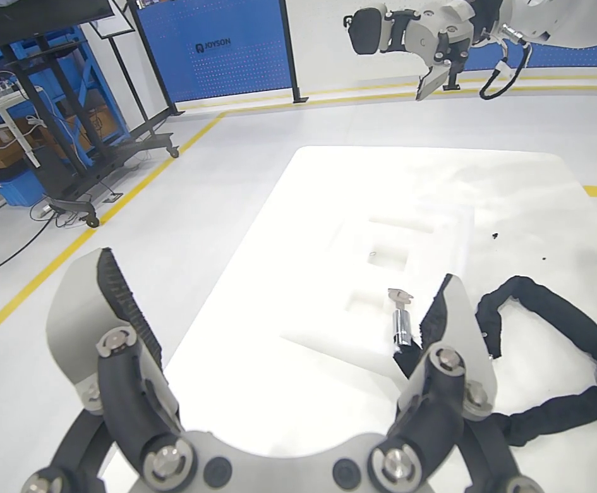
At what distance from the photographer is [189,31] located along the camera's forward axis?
3018 mm

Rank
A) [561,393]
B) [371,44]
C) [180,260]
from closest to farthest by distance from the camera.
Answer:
1. [561,393]
2. [371,44]
3. [180,260]

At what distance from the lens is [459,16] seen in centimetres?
34.4

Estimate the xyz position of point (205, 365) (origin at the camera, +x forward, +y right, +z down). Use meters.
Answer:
(0.360, -0.114, 0.146)

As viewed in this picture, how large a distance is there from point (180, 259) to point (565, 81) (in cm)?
345.1

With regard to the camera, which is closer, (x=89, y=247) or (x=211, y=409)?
(x=211, y=409)

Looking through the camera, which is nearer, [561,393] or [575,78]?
[561,393]

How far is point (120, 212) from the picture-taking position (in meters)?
1.964

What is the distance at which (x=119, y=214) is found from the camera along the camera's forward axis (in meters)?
1.941

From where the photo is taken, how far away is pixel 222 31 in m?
2.957

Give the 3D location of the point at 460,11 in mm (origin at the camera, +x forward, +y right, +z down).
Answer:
(344, 184, -266)

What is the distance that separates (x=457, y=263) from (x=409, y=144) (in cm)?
193.9

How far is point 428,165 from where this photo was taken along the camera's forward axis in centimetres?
68.0

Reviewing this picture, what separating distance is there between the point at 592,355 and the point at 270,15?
3.376 m

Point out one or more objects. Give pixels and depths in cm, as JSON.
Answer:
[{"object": "key", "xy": [400, 295], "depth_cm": 36.9}]

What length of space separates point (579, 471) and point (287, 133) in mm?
2639

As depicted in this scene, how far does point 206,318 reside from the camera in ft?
1.364

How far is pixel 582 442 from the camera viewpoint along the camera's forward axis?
26.5 centimetres
